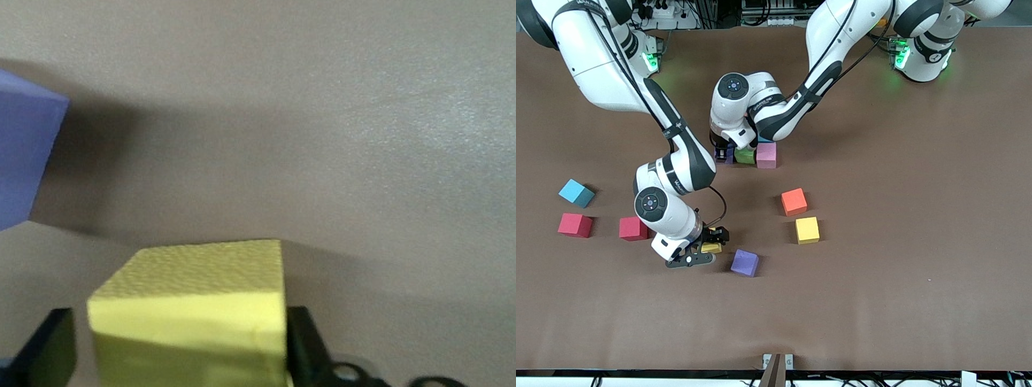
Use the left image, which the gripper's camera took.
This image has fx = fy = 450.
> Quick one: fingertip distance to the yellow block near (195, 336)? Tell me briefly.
1.5 inches, roughly.
